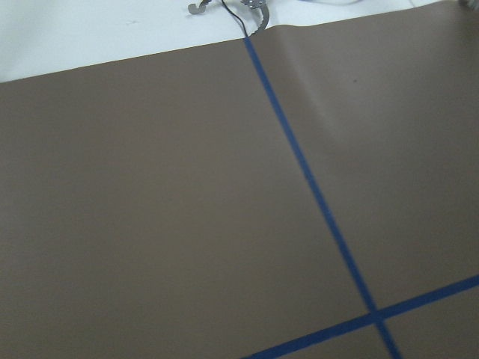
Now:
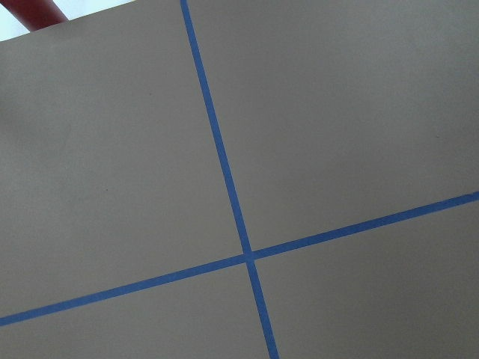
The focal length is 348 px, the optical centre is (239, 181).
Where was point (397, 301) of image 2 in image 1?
out of view
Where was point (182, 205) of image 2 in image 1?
out of view
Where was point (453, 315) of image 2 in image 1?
out of view
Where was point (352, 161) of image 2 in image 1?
[99, 317]
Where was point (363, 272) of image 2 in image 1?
out of view
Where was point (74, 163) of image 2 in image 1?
out of view
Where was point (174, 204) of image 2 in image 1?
out of view
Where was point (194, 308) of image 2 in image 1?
out of view
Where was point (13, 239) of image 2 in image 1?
out of view
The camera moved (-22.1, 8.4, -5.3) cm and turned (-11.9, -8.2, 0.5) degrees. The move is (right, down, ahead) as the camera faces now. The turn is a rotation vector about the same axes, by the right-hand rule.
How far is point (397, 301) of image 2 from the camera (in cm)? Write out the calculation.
Match in image 1: out of view, so can't triangulate
Depth ≈ 38.5 cm
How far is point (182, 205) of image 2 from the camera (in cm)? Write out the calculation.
Match in image 1: out of view, so can't triangulate
Depth ≈ 43.0 cm
